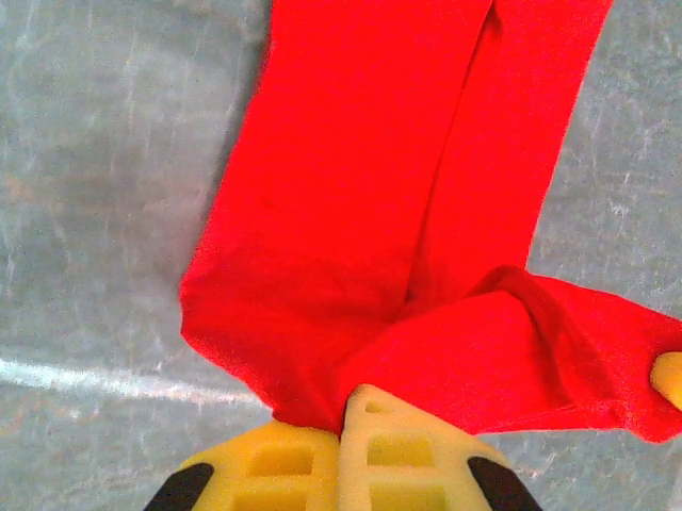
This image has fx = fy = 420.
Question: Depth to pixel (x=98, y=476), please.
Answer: About 0.200 m.

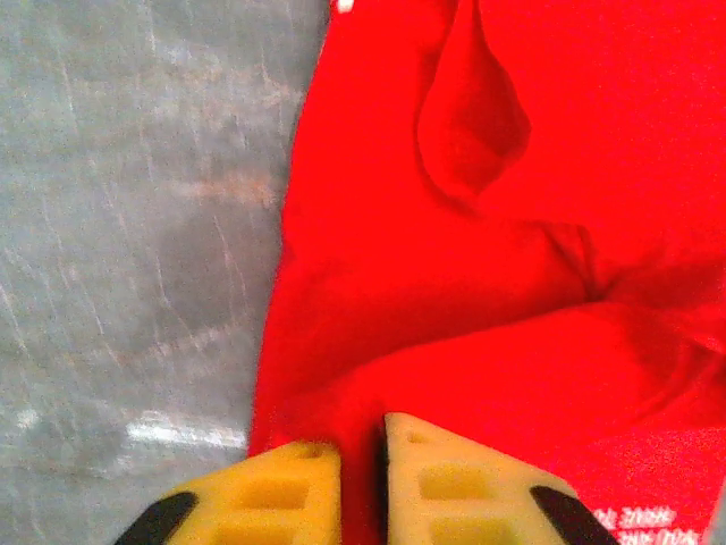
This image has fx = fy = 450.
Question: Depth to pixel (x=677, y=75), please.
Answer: About 0.134 m.

